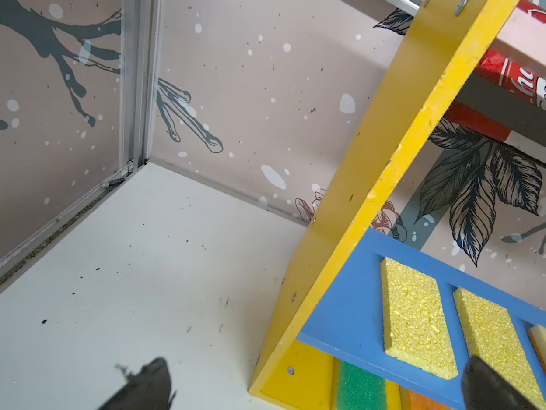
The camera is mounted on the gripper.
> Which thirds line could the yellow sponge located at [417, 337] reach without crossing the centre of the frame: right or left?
Right.
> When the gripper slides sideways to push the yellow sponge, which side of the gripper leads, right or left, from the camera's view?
Right.
